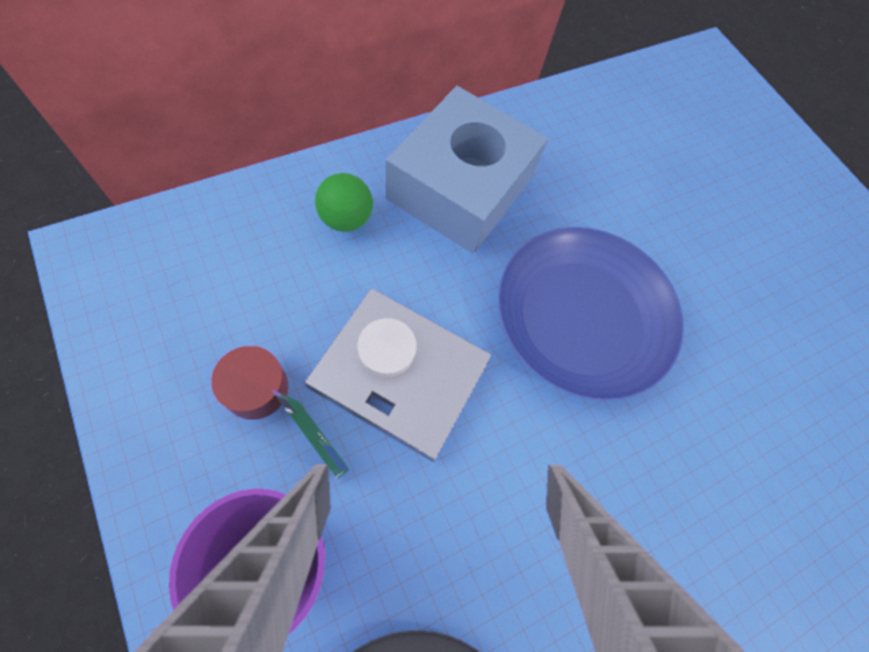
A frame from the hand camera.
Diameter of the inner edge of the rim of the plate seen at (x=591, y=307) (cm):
15
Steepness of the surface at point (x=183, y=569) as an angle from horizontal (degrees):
84
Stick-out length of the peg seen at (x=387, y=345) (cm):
1
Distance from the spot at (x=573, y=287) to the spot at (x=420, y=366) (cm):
16
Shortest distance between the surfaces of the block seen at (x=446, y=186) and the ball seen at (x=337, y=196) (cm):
2
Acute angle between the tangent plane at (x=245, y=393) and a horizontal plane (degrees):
0
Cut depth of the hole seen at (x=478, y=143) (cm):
4
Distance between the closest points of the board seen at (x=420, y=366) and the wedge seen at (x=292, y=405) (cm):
1
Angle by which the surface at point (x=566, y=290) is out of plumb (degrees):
90
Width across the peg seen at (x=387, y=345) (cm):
4
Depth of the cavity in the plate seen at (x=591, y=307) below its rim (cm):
2
